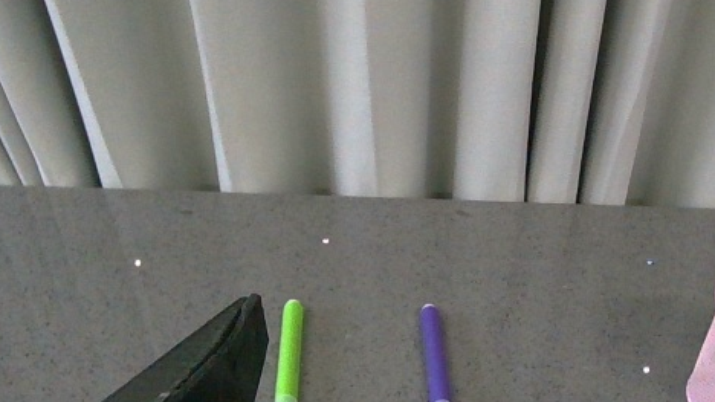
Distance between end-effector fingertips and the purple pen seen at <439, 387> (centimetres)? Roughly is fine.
35
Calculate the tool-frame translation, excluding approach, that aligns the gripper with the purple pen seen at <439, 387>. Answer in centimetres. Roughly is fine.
2 to the left / 27 down
